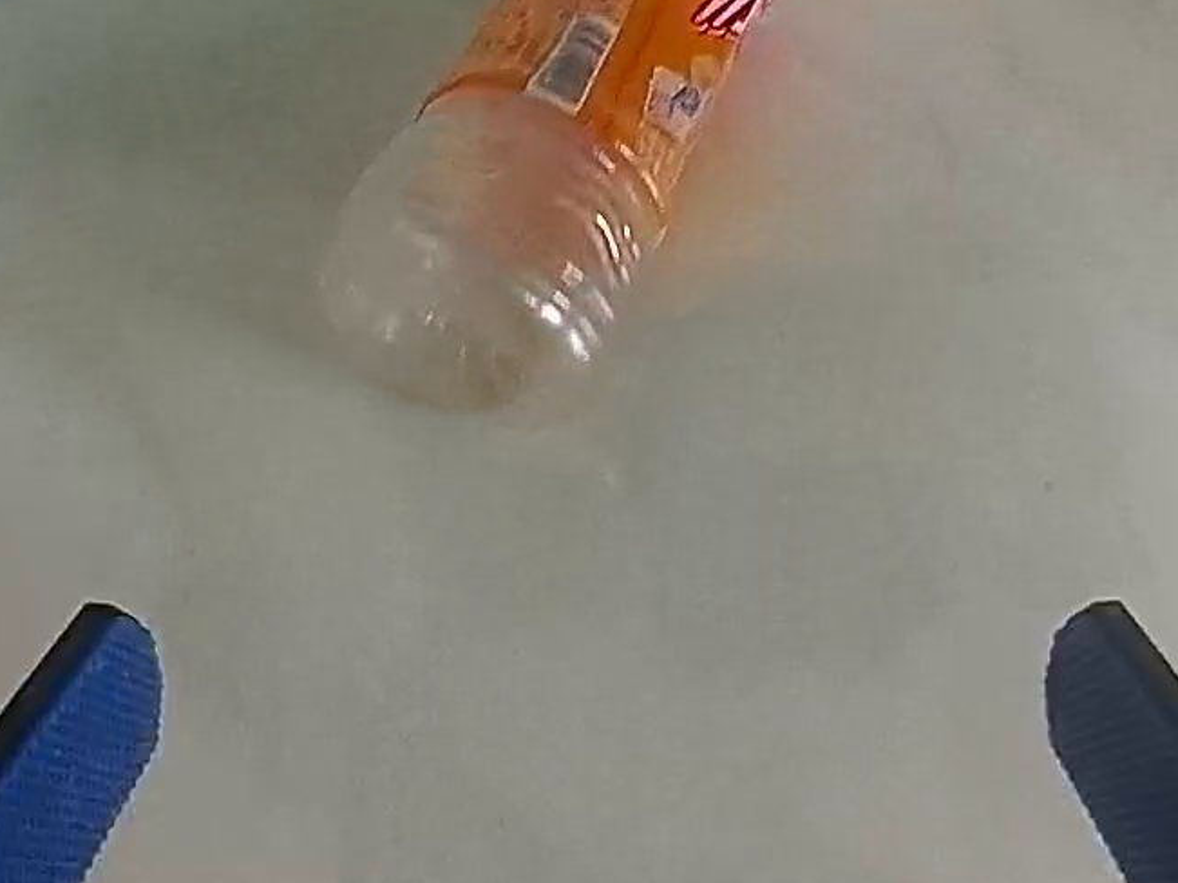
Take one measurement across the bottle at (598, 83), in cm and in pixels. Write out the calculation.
Real size ≈ 5.2 cm
Endpoints: (483, 21), (696, 137)
Size in pixels = sqrt((696 - 483)^2 + (137 - 21)^2) = 243 px
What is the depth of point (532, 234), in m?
0.216
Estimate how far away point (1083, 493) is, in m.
0.228
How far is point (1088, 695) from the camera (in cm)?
9.7
